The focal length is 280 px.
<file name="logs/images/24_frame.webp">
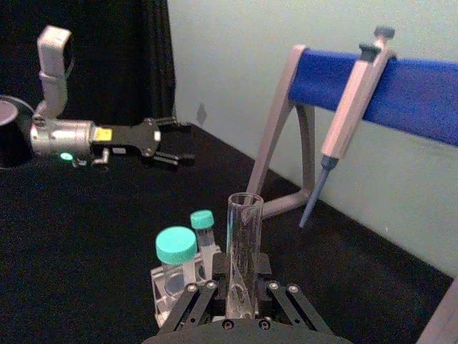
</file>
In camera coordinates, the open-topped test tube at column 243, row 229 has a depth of 136 mm.
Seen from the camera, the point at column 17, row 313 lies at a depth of 305 mm.
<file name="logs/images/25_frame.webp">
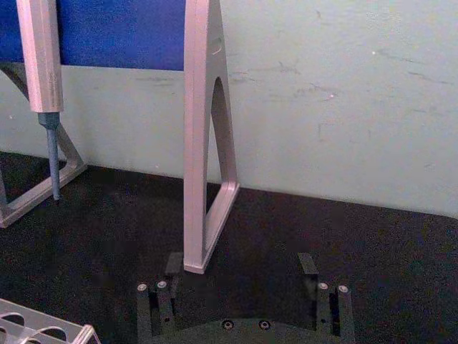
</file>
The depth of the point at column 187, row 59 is 241 mm.
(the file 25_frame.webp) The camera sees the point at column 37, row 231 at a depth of 370 mm.
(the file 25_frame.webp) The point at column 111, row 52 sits 266 mm from the camera.
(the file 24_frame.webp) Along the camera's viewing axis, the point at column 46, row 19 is 804 mm out.
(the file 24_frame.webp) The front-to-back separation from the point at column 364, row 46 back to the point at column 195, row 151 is 474 mm.
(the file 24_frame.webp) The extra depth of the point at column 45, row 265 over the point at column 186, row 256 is 139 mm.
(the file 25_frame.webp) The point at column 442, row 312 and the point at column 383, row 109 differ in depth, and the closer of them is the point at column 442, row 312.
